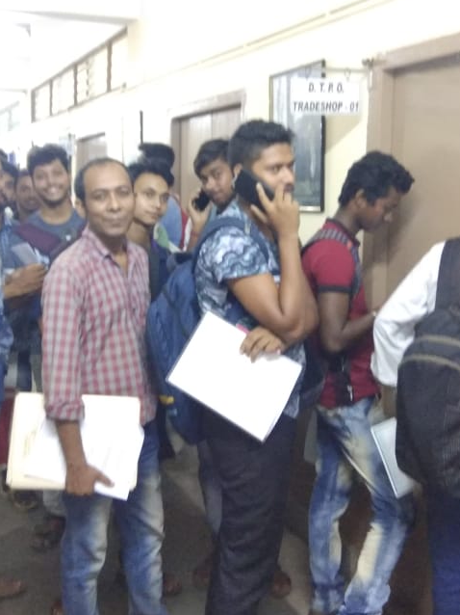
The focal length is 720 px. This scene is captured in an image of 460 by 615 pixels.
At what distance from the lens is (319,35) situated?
3.16 m

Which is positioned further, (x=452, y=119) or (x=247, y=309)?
(x=452, y=119)

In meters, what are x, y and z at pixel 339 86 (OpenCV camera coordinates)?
(0.43, -0.88, 2.82)

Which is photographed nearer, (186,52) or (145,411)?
(145,411)

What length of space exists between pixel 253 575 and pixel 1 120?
37.8 ft

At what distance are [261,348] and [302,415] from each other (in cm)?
158

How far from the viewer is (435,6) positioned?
98.4 inches

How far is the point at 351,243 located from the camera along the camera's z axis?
7.40ft

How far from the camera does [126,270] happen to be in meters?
2.08

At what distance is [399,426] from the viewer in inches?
72.9

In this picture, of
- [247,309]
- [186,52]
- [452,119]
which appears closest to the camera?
[247,309]

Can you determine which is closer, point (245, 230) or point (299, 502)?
point (245, 230)

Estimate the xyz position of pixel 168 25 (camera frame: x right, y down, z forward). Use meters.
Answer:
(-0.42, -1.93, 4.78)

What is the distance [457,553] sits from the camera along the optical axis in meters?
2.01

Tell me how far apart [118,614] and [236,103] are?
2.59 metres

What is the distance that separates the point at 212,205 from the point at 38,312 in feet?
3.35

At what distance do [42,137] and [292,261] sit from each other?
25.0ft

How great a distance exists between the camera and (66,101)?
770cm

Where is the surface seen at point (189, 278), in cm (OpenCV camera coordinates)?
(-11, -8, 192)

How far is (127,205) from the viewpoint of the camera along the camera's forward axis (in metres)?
1.99

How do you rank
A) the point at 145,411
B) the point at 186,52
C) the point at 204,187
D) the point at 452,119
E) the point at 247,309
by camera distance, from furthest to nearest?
1. the point at 186,52
2. the point at 204,187
3. the point at 452,119
4. the point at 145,411
5. the point at 247,309

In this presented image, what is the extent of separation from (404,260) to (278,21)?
139 centimetres

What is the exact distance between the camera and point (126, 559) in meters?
2.21
